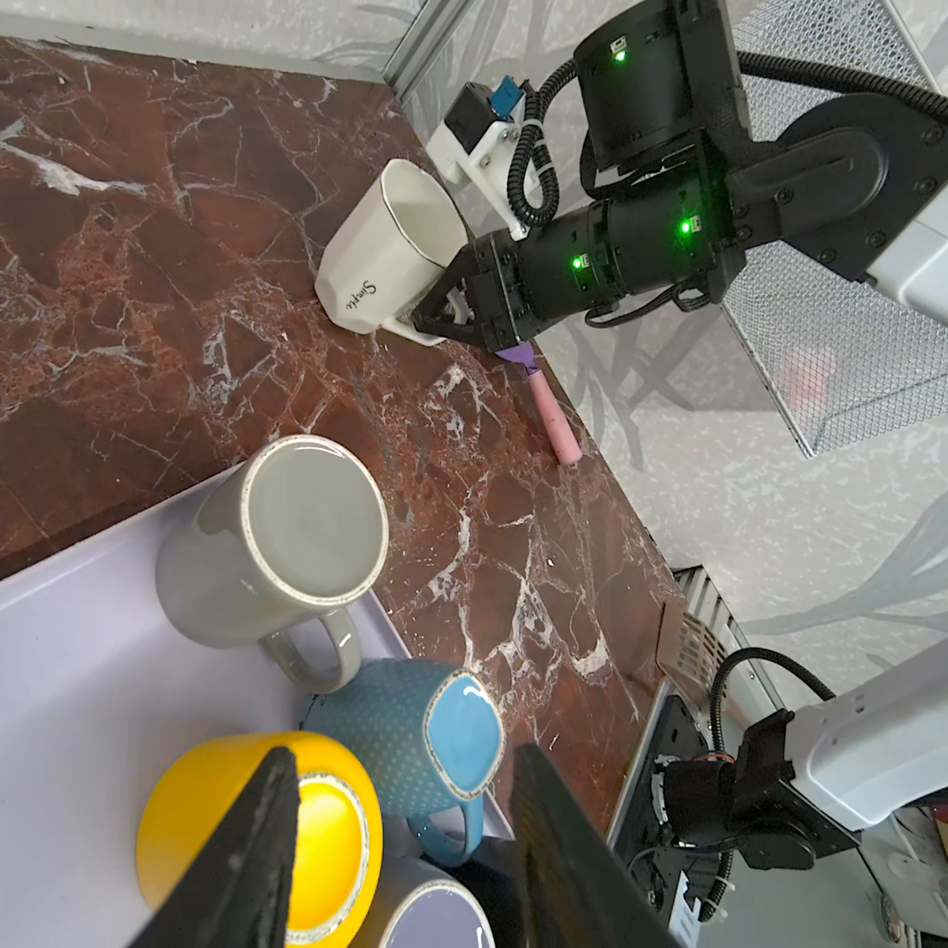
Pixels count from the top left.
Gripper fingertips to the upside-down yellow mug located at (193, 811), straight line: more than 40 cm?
No.
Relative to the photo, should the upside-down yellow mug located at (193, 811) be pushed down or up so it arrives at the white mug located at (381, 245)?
up
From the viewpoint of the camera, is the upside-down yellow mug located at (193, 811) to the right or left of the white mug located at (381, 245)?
left
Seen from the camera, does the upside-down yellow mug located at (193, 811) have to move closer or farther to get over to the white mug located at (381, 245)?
farther
